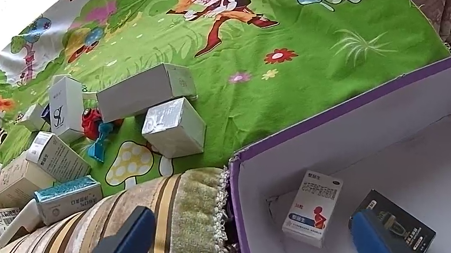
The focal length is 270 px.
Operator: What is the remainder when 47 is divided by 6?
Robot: The remainder is 5
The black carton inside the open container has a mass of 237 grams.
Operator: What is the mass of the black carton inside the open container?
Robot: 237 grams
Operator: To grasp the white medicine carton near (312, 207), what opening width is needed? Answer in centimetres.
Robot: 4.1 cm.
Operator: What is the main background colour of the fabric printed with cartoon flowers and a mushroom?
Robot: The main background colour of the fabric is green.
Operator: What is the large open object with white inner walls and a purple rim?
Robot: It is an open box.
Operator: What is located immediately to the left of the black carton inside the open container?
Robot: A small white carton with a red figure printed on it is to the left of the black carton.
